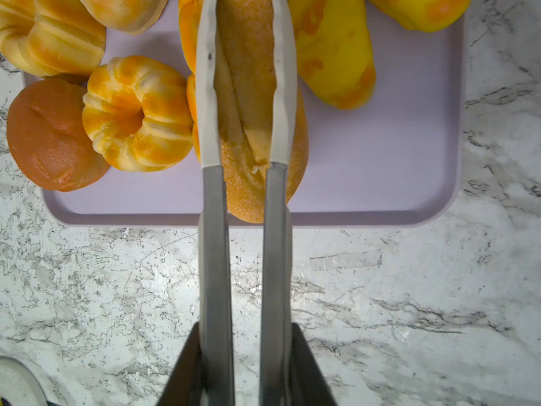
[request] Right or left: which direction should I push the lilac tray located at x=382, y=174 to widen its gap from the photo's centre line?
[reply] right
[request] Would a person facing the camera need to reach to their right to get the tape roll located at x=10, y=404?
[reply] yes
